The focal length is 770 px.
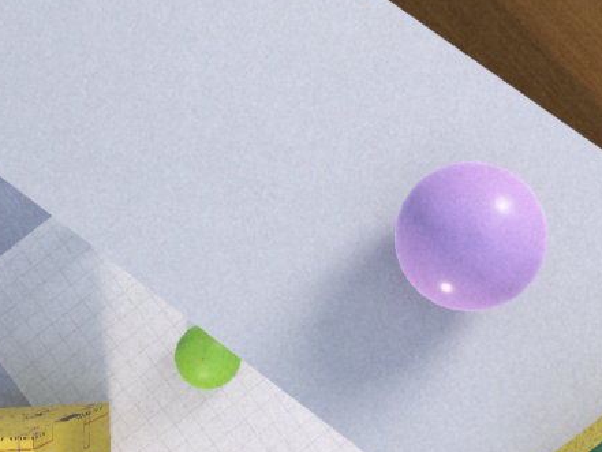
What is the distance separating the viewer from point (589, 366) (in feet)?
1.017

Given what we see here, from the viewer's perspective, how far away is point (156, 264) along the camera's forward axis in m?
0.324

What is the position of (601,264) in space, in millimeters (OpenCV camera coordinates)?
(124, 16, 314)

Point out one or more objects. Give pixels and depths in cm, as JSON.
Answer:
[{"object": "ball", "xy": [471, 236], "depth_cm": 26.2}]

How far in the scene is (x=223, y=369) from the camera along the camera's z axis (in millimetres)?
789

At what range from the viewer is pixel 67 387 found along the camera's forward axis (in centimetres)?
85.5

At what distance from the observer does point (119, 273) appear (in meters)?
0.864

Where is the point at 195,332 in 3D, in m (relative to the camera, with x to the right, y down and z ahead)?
(-0.110, 0.111, 0.799)

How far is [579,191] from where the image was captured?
1.040 feet

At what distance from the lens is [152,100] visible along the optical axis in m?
0.331

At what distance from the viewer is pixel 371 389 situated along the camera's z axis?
0.314 m
